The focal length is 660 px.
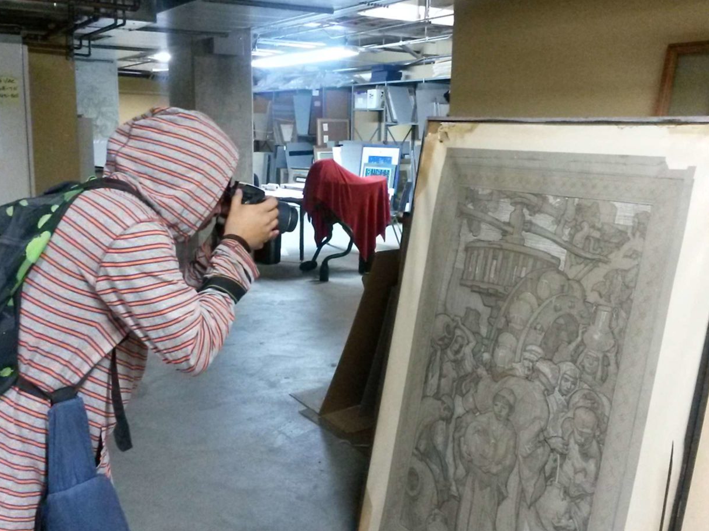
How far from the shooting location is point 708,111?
2.03 m

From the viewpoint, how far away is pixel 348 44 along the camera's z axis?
7978mm

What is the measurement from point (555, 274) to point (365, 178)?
4136 millimetres

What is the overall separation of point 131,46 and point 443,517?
6887 mm

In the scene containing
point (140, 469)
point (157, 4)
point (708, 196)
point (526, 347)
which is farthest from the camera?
point (157, 4)

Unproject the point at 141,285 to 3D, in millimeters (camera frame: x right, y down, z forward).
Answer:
(-309, 29, 946)

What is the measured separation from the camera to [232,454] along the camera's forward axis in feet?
8.92

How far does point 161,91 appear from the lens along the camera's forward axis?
1318cm

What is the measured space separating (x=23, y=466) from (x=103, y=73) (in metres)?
8.13

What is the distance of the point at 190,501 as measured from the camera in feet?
7.78

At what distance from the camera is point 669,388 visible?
4.15 ft

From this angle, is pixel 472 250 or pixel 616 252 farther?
pixel 472 250

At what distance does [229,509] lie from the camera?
2.34 meters

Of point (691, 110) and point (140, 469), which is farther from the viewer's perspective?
point (140, 469)

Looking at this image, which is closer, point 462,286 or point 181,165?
point 181,165

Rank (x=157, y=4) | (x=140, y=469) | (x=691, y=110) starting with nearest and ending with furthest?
1. (x=691, y=110)
2. (x=140, y=469)
3. (x=157, y=4)

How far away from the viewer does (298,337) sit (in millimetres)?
4266

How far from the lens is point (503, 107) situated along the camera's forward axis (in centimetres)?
265

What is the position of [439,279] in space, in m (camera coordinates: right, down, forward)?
(0.22, 0.04, 1.73)

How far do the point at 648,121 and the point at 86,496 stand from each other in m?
1.26

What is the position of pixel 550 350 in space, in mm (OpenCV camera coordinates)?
(431, 186, 1469)

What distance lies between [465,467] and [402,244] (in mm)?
653

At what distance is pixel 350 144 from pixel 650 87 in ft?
21.9
